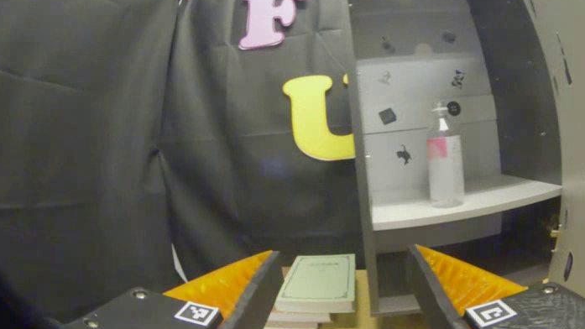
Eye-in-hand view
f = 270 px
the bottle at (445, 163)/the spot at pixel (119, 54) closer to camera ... bottle at (445, 163)
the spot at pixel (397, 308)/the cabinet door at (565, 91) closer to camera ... cabinet door at (565, 91)
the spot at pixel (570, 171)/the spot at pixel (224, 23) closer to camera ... spot at pixel (570, 171)
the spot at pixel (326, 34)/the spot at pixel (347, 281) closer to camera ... spot at pixel (347, 281)
